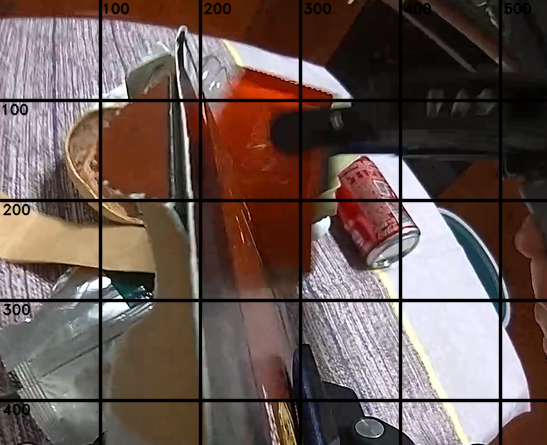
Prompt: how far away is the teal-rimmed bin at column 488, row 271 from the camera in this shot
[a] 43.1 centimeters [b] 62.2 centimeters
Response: [b] 62.2 centimeters

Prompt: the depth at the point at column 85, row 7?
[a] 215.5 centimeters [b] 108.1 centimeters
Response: [b] 108.1 centimeters

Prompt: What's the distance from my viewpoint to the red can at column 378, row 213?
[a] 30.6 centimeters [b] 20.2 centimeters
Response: [a] 30.6 centimeters

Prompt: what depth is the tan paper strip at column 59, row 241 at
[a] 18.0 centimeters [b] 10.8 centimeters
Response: [a] 18.0 centimeters

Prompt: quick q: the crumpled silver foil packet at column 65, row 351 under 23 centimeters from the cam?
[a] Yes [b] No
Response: [a] Yes

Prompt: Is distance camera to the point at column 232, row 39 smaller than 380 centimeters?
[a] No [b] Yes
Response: [b] Yes

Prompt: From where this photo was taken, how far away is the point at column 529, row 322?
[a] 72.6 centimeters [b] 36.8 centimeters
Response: [a] 72.6 centimeters

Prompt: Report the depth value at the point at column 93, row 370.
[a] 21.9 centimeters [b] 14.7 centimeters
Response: [b] 14.7 centimeters

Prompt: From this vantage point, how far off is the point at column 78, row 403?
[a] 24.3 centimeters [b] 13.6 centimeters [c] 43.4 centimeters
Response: [b] 13.6 centimeters

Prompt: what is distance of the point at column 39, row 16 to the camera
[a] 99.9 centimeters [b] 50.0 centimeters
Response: [a] 99.9 centimeters

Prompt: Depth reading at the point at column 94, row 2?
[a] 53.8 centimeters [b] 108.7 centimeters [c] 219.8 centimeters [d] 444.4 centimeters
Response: [b] 108.7 centimeters

